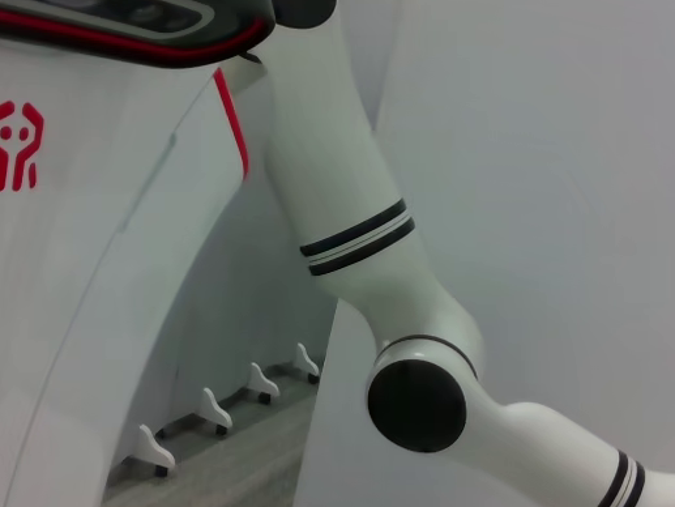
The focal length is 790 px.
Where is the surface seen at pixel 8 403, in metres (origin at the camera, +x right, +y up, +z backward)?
(-0.122, -0.055, -0.290)

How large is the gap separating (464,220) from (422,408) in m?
0.360

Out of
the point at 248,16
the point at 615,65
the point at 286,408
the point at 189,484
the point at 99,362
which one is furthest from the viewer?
the point at 286,408

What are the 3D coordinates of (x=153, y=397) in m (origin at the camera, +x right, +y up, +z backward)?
(-0.614, -0.482, -2.616)

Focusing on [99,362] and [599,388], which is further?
[599,388]

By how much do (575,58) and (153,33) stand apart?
584 mm

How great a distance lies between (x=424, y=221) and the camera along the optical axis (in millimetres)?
831

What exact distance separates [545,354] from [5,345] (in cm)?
60.6

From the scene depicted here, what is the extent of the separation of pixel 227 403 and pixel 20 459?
2.797 meters

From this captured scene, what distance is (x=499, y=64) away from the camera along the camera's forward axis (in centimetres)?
78.4

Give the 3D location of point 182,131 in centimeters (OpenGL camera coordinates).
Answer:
(-6.6, 5.2, -33.8)

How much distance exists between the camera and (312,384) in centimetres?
345.2

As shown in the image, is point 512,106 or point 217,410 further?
point 217,410

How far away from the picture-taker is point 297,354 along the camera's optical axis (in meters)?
3.603

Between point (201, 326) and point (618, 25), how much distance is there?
7.215 feet

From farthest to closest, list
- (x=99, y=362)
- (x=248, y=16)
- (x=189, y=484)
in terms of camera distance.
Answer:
(x=189, y=484)
(x=99, y=362)
(x=248, y=16)

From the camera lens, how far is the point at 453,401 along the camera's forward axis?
18.93 inches

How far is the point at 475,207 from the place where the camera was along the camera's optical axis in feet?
2.645

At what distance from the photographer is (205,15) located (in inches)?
9.78

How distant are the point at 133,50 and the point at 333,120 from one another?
227 mm

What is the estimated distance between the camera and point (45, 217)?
27.2 cm

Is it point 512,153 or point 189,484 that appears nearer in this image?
point 512,153

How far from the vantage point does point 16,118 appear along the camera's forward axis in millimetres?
241
